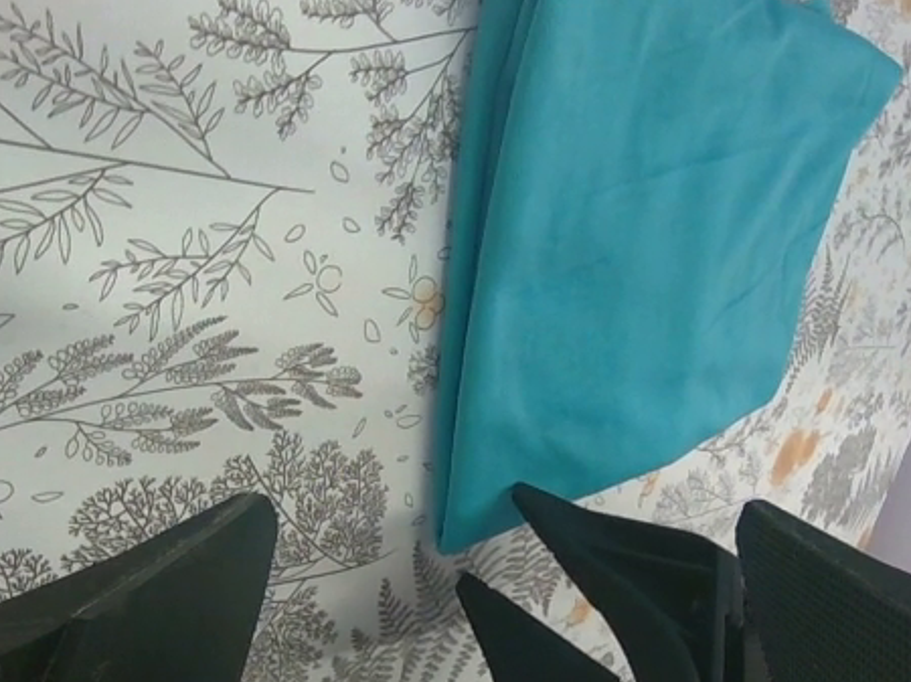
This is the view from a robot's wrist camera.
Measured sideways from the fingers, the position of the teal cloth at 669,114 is 0.058 m to the right.
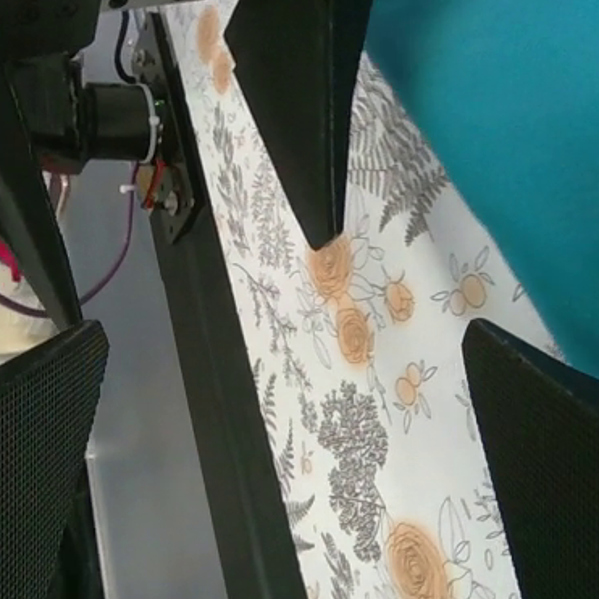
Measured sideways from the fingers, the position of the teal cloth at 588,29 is 0.078 m to the right.
